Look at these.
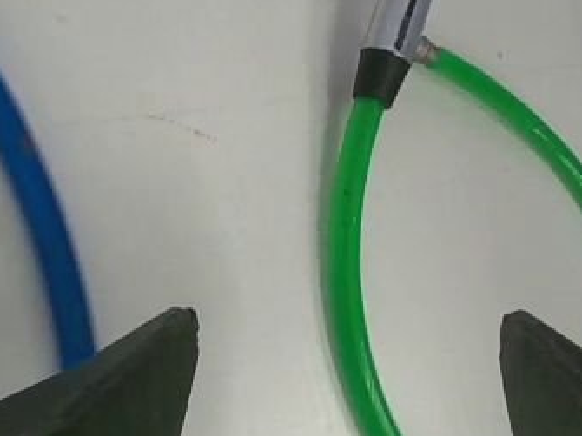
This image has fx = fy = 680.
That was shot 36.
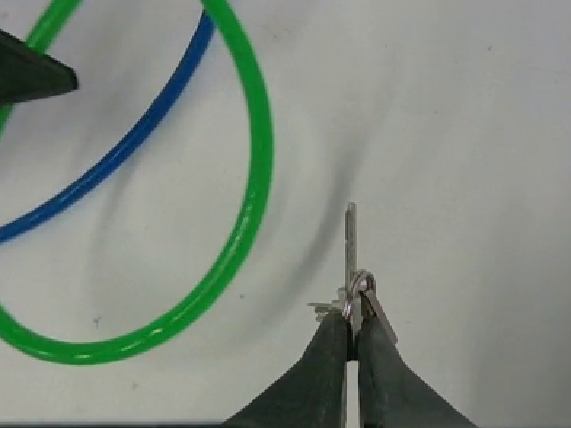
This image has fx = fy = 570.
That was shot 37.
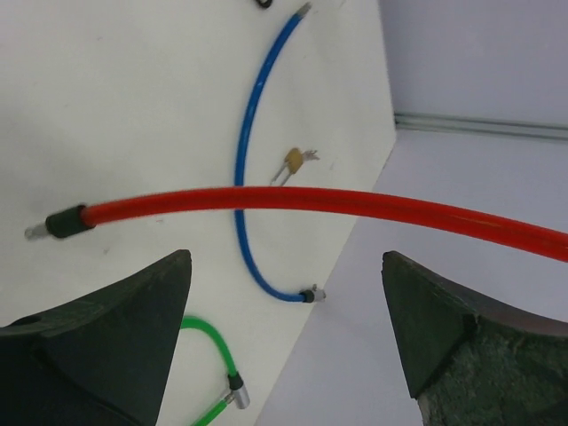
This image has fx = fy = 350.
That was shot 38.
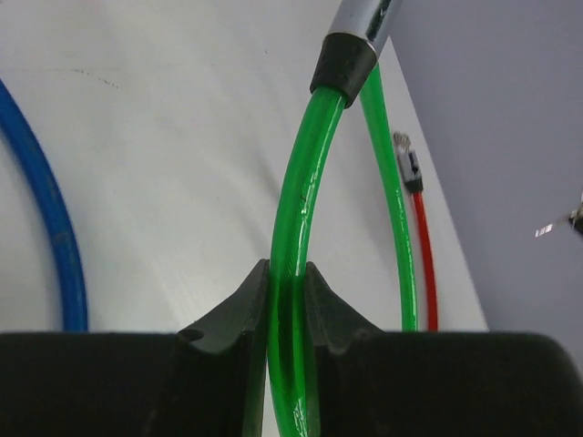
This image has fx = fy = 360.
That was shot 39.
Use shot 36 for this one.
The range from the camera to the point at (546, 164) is 0.335 meters.
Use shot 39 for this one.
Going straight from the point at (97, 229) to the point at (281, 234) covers 0.135 meters.
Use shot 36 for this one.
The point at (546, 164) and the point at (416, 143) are 0.081 meters apart.
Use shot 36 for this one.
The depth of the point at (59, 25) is 0.247 meters.
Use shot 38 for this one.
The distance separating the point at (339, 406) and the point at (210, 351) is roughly 0.268 meters.
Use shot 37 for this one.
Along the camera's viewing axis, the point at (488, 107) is 0.373 meters out.
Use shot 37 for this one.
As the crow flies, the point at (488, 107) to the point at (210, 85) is 0.220 meters.
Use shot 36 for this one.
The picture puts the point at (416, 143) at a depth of 0.302 meters.
